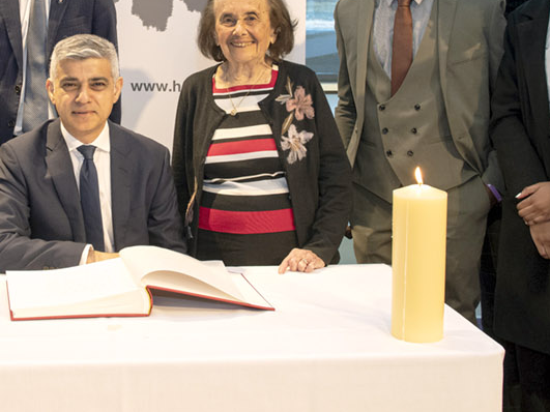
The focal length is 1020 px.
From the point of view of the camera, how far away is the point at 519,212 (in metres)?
2.51

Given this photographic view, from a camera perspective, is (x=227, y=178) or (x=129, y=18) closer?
(x=227, y=178)

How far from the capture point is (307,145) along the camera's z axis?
8.01ft

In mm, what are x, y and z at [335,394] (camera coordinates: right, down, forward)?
(78, 257, 1451)

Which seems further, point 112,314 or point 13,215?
point 13,215

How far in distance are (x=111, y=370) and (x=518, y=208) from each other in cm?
139

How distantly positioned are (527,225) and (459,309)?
0.28m

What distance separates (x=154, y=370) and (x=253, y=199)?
1077 millimetres

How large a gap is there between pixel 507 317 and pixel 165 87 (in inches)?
62.1

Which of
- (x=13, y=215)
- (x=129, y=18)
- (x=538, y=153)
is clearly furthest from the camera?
(x=129, y=18)

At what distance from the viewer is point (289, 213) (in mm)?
2444

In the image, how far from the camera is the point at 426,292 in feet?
5.01

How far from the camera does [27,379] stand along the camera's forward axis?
1.34 meters

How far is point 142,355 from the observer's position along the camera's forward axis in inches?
54.8

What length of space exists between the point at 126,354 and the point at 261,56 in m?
1.24

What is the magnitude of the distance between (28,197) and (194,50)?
158cm

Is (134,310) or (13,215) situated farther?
(13,215)

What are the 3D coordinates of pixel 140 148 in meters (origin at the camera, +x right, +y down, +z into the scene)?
(-0.30, -0.13, 2.27)

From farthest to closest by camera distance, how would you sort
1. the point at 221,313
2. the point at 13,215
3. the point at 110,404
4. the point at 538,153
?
the point at 538,153 → the point at 13,215 → the point at 221,313 → the point at 110,404

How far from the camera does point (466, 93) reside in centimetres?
267

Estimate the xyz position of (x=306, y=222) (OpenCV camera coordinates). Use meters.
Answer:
(0.07, 0.04, 2.45)

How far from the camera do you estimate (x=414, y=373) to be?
1.48 metres

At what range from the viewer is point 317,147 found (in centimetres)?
245
